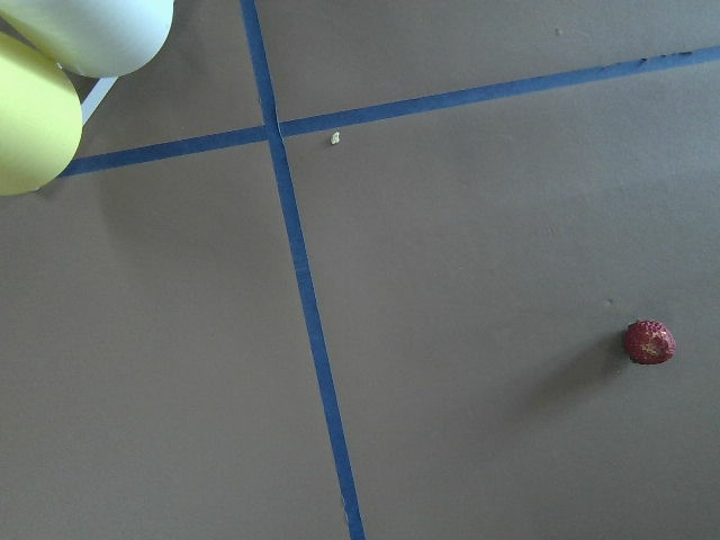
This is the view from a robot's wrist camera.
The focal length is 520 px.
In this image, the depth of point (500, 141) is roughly 0.358 metres.
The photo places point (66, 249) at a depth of 0.333 metres.
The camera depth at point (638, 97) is 0.366 metres.
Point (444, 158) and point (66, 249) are 0.253 metres apart.
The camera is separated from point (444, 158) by 0.355 metres.
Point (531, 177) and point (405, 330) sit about 0.136 metres from each other.
